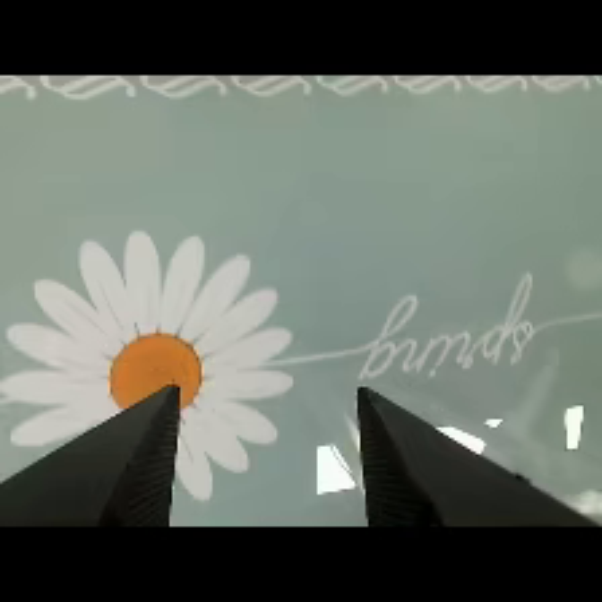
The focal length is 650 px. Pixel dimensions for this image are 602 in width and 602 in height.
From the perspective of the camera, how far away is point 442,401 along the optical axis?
324mm

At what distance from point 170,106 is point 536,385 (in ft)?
0.77

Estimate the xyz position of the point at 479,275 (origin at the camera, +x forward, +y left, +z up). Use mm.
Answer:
(312, -96, 17)

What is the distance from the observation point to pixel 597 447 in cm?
36.9

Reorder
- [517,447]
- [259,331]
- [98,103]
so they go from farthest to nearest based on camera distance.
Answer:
[517,447] > [259,331] > [98,103]

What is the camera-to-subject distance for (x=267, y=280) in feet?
0.91

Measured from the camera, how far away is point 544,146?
0.999ft

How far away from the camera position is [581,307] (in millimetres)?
338

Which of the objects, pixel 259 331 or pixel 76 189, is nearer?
pixel 76 189

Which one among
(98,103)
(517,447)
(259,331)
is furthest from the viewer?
(517,447)

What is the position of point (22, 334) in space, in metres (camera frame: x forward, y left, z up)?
(0.248, 0.099, -0.009)

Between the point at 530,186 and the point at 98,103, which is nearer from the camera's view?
the point at 98,103

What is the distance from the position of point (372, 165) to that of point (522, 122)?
7.8cm

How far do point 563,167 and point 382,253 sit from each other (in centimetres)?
10.2

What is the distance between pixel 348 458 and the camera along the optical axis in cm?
31.4

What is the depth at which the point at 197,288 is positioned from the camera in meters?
0.27

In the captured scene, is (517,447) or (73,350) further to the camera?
(517,447)

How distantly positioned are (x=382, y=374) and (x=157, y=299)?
0.376ft

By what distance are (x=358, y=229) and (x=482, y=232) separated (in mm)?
65

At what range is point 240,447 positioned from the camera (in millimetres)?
292

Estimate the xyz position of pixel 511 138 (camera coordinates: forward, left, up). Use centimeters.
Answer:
(29.8, -10.7, 8.0)

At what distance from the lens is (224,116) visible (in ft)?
0.83

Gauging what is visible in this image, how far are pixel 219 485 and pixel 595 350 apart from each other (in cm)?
21.4
